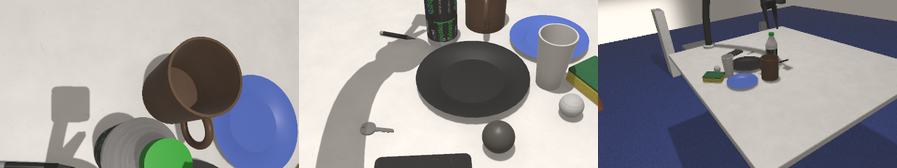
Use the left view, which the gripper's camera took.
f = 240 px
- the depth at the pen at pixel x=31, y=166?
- 29cm.
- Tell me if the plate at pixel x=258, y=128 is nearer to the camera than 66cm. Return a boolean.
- True
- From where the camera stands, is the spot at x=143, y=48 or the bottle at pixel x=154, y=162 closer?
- The bottle at pixel x=154, y=162.
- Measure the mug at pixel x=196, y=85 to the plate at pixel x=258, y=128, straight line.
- 13cm.
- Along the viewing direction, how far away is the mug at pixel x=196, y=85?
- 37cm.
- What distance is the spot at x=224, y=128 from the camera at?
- 37cm.
